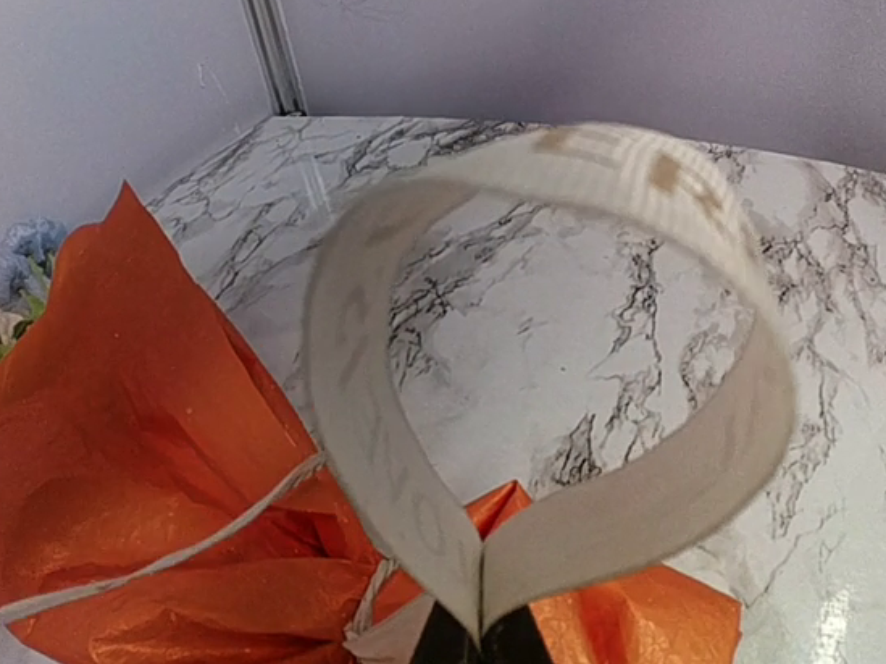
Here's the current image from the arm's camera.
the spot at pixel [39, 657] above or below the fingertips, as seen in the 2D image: below
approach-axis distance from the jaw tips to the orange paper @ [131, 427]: 0.111 meters
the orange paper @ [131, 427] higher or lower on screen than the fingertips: higher
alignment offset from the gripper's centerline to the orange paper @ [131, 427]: left by 0.167 meters / down by 0.063 meters
